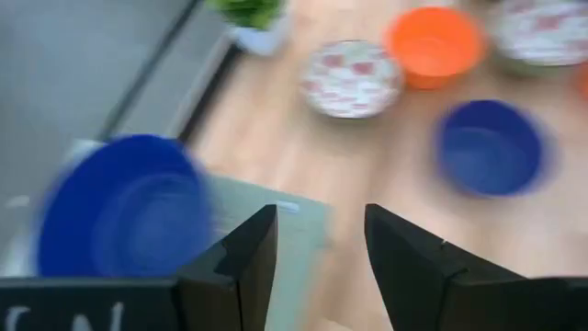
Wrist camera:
- Find the distance between the blue mini bowl at [124, 207] and the camera. Reply in plain English.
- Seen from the camera, the blue mini bowl at [124, 207] lies at a depth of 22.9 cm.
- Need depth of the spot at [425, 256] from the camera. Reply in plain English.
- The spot at [425, 256] is at a depth of 6.6 cm.
- The spot at [128, 16] and the blue mini bowl at [124, 207]: distance? Reply in plain English.
- The estimated distance from the blue mini bowl at [124, 207] to the spot at [128, 16] is 207.2 cm.
- Of the spot at [89, 32] and the spot at [451, 267], which sits deeper in the scene? Reply in plain English.
- Between the spot at [89, 32] and the spot at [451, 267], the one lying at greater depth is the spot at [89, 32].
- For this image, determine the depth of the spot at [346, 169]. Reply in plain English.
- From the lens, the spot at [346, 169] is about 38.4 cm away.
- How much extra distance from the camera does the spot at [128, 16] have compared with the spot at [460, 90]? Reply in plain English.
- With the spot at [460, 90] set to zero depth, the spot at [128, 16] sits at 141.0 cm.
